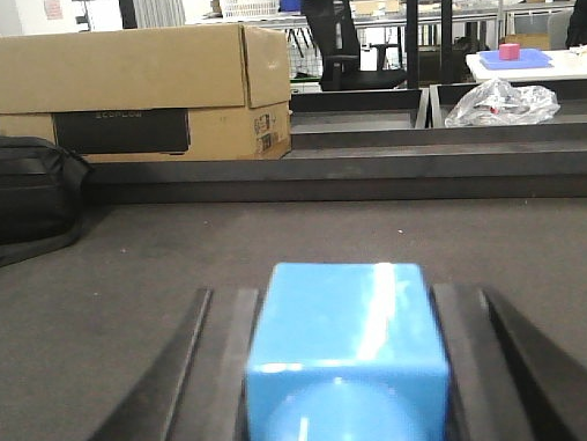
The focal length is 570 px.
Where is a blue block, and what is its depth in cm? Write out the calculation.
Position in the image: (348, 370)
Endpoints: (247, 365), (447, 365)
Size in the image = 447 - 247 = 200 px
Actual size ≈ 2.9 cm
Depth = focal length × actual size / size in the image = 570 × 2.9 / 200 = 8.3 cm
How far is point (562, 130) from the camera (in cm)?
112.1
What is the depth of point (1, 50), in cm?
96.6
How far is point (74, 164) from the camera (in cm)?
87.0
